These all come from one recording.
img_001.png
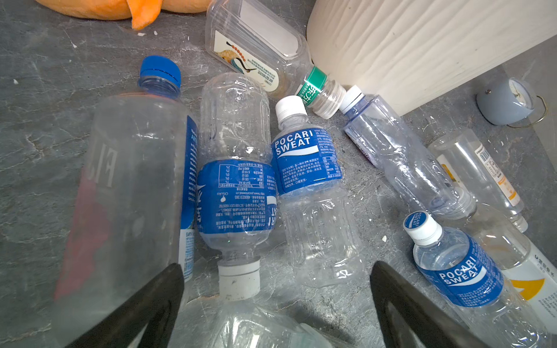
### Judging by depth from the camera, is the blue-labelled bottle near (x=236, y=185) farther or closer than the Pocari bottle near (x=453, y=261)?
closer

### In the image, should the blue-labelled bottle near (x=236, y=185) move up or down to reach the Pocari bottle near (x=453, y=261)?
down

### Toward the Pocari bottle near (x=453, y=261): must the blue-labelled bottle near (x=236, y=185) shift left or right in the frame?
right

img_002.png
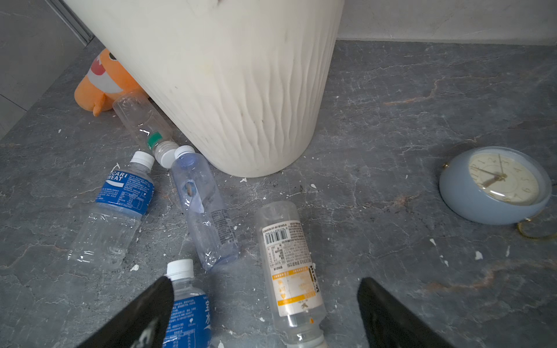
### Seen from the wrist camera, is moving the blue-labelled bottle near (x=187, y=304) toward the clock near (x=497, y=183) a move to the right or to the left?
right

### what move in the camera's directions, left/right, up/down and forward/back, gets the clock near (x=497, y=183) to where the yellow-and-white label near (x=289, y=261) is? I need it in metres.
0.234 m left, 0.078 m down and 0.011 m back

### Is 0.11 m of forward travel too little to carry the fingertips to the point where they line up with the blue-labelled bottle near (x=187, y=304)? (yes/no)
no

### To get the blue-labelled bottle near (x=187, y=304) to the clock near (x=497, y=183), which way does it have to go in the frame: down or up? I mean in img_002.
up

